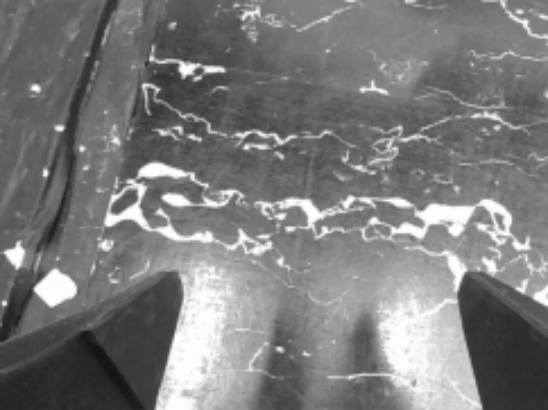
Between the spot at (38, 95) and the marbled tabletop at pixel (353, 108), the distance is 0.182 m.
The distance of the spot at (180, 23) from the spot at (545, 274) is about 0.253 m.
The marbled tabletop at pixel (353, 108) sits 0.283 m from the camera.
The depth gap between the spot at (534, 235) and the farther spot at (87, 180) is 0.040 m.
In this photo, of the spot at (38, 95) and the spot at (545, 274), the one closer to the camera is the spot at (545, 274).
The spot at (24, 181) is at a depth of 0.289 m.
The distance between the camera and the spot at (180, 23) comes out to 0.306 m.
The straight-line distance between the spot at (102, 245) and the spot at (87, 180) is 0.045 m.
